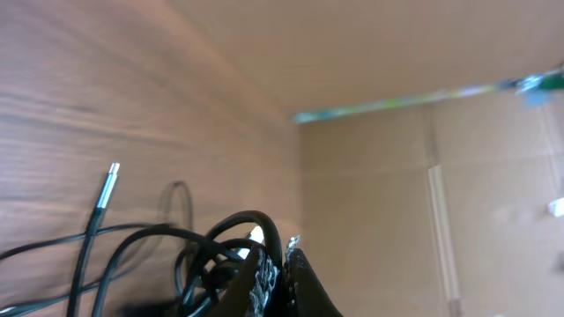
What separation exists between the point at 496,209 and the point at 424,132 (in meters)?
0.295

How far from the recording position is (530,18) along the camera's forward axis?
594 millimetres

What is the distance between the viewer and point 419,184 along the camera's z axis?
891 mm

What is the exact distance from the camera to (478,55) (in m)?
0.713

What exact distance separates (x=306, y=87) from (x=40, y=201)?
693 millimetres

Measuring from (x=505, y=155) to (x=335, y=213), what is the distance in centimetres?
52.6

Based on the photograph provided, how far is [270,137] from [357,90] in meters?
0.303

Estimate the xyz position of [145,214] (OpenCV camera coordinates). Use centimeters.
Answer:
(-19.9, 8.0, 41.4)

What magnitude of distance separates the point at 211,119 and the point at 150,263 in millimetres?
299

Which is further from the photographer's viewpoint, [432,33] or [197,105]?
[432,33]

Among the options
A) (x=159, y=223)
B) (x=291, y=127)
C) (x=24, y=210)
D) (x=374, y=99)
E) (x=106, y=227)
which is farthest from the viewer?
(x=291, y=127)

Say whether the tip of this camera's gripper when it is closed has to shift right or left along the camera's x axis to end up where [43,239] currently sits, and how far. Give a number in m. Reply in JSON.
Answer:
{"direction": "left", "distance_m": 0.247}

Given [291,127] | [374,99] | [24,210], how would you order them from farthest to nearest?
[291,127]
[374,99]
[24,210]

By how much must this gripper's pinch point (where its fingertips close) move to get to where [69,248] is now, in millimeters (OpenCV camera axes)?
(-236, 66, 219)

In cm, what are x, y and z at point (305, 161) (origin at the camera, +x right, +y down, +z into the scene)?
(8.2, 1.0, 106.2)

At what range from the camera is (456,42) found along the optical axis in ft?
2.179

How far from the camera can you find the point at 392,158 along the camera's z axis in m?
0.940

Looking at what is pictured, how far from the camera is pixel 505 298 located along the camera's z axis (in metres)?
0.748

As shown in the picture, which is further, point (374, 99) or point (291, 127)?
point (291, 127)

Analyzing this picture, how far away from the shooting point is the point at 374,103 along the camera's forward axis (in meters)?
0.972

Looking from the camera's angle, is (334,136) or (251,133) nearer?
(251,133)

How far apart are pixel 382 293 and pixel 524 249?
39.7 centimetres

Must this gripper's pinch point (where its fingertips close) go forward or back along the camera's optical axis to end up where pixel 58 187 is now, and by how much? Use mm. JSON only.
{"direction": "forward", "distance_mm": 217}

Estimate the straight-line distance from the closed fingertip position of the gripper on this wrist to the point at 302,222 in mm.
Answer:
940

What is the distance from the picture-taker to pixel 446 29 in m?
0.616

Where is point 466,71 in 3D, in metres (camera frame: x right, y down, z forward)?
(0.508, -0.242, 0.785)

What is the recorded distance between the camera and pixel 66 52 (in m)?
0.337
